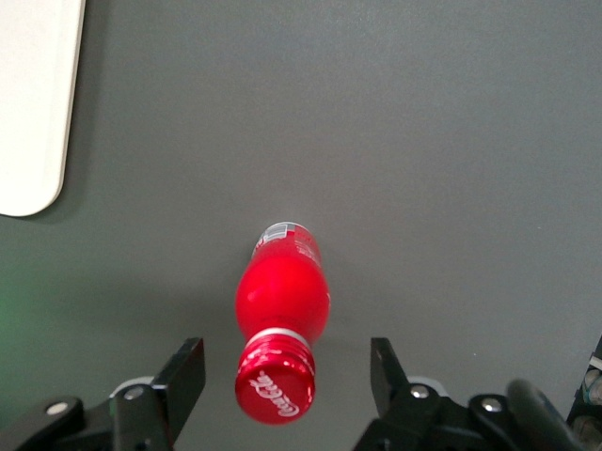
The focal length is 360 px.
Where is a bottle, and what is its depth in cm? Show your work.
Pixel: (283, 298)
Opposite edges: (239, 323), (325, 323)
Span in the image = 325 - 239 = 86 px
Physical span ≈ 4.0 cm
Depth = focal length × physical span / span in the image = 360 × 4.0 / 86 = 16.7 cm
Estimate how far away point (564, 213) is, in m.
0.318
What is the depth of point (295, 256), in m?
0.185
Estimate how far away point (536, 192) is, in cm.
31.2
